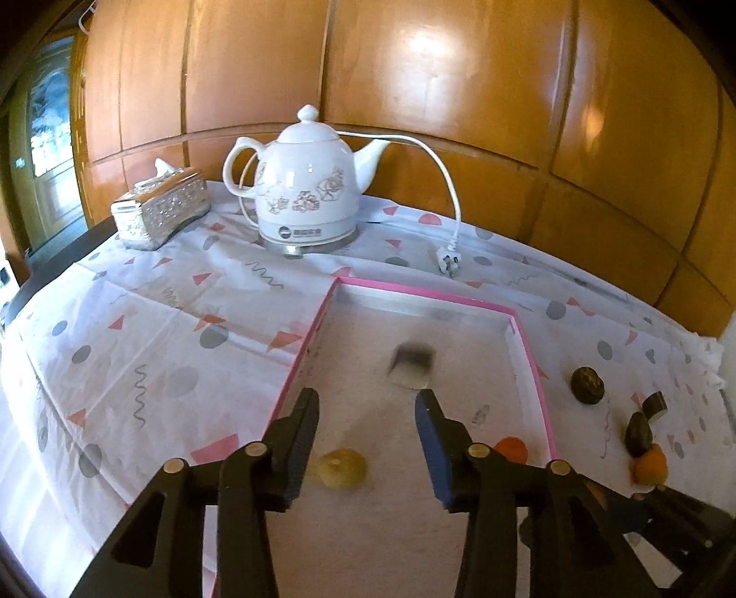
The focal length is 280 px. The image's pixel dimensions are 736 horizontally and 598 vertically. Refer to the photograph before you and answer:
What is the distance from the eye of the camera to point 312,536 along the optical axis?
0.414 feet

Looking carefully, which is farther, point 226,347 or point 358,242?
point 358,242

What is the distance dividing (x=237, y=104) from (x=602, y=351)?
761 mm

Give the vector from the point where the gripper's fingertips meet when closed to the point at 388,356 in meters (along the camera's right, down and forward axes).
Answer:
(0.020, -0.004, 0.107)

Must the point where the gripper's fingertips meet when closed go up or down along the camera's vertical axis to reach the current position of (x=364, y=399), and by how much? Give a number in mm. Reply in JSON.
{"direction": "down", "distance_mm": 24}

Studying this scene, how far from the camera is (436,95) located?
1.063 ft

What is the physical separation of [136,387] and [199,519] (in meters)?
0.20

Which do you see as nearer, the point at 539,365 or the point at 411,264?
the point at 539,365

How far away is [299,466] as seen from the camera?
0.269ft

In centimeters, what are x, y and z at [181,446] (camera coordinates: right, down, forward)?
(-13.2, 9.1, 15.6)

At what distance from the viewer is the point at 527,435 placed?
18.2cm

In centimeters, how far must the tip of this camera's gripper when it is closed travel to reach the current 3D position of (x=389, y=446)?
7.1

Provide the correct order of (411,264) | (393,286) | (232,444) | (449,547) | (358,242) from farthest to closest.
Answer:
1. (358,242)
2. (411,264)
3. (393,286)
4. (232,444)
5. (449,547)

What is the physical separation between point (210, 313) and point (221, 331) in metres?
0.04

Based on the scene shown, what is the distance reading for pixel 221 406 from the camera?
0.19m

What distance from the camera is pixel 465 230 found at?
0.41 m

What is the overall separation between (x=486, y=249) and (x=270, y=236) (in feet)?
1.08

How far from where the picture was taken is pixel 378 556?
12.0 centimetres

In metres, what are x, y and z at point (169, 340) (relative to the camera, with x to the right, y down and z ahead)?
(-0.193, 0.020, 0.229)

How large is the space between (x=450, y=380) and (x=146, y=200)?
0.49 metres

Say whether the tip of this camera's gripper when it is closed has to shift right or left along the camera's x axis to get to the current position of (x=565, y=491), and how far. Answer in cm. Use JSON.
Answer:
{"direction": "right", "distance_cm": 5.4}

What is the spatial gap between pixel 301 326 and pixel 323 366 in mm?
54

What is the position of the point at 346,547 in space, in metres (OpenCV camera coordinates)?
(-0.011, 0.130, 0.123)

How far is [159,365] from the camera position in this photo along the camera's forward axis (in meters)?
0.21

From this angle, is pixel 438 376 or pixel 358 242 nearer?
pixel 438 376

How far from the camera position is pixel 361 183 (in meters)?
0.35

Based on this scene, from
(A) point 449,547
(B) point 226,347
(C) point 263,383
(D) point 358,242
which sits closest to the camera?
(A) point 449,547
